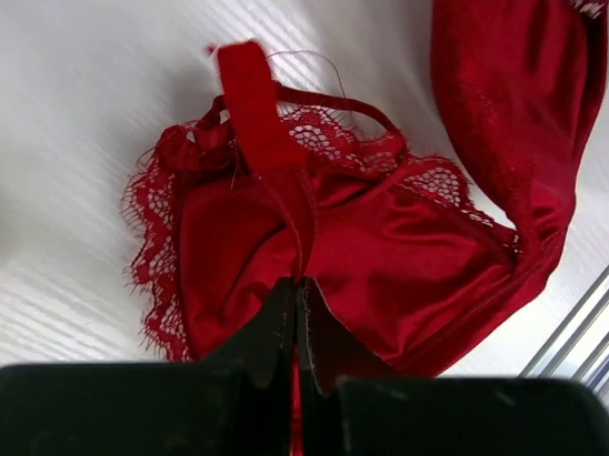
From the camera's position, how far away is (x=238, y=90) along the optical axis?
14.8 cm

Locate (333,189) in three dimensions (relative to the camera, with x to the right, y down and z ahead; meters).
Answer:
(0.012, -0.017, 0.186)

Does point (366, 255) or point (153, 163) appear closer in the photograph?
point (153, 163)

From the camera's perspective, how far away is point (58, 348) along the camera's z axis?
0.586 feet

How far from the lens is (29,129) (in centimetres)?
15.5

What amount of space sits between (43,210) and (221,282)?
0.243 ft

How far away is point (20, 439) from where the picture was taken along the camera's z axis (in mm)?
30

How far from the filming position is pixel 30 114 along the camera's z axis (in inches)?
6.07

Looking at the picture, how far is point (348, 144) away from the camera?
0.19 meters

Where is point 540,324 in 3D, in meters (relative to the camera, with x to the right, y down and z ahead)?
(0.155, 0.064, 0.286)

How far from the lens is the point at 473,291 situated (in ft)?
0.69

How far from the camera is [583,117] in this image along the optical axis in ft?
0.76

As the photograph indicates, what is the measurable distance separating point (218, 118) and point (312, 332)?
106 mm

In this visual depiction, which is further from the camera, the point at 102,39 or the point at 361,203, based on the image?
the point at 361,203

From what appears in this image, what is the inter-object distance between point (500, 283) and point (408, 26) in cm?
12.9

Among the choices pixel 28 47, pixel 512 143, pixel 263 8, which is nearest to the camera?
pixel 28 47

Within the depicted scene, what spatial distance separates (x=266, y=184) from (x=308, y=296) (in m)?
0.06

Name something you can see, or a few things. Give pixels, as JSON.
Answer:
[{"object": "red band", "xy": [262, 110]}]
